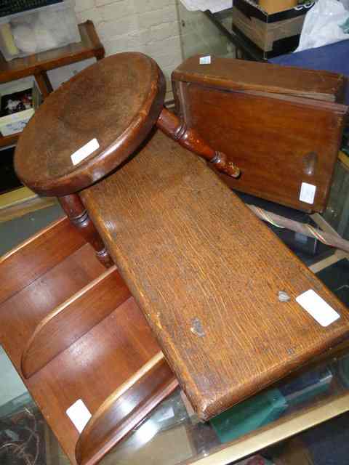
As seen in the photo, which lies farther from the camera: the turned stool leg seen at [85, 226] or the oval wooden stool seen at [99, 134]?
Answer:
The turned stool leg.
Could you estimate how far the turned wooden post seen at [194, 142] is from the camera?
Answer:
About 32 inches.
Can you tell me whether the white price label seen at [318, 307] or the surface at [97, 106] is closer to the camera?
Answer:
The white price label seen at [318, 307].
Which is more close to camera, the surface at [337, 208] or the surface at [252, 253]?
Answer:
The surface at [252, 253].
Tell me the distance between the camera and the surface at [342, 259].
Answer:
About 36 inches.
